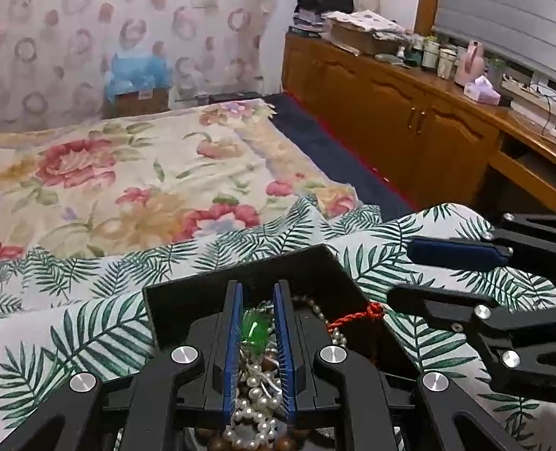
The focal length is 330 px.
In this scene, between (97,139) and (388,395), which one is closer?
(388,395)

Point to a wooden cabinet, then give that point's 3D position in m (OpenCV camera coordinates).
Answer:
[421, 122], at (0.639, -0.443, 1.315)

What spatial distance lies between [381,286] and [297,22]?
211.0 cm

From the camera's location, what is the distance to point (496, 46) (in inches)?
48.74

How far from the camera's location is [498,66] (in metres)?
1.176

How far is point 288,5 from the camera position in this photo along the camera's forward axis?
5.965 feet

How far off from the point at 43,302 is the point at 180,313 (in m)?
0.436

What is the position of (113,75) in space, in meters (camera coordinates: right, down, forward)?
(-0.919, -0.841, 1.563)

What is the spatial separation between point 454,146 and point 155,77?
5.119 feet

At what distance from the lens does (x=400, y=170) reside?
4.921ft

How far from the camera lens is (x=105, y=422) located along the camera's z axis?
6.2 centimetres

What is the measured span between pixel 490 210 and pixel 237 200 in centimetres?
127.7

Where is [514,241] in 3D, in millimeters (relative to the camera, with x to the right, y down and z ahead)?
(135, 11, 154)

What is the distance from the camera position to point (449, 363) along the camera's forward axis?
22.5cm

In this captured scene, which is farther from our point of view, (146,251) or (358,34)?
(358,34)

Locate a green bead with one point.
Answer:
(257, 330)

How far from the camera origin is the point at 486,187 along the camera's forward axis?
1.209 metres

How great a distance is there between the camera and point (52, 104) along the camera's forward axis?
146.1 cm

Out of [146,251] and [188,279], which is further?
[146,251]

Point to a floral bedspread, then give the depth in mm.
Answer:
[109,176], 837 mm
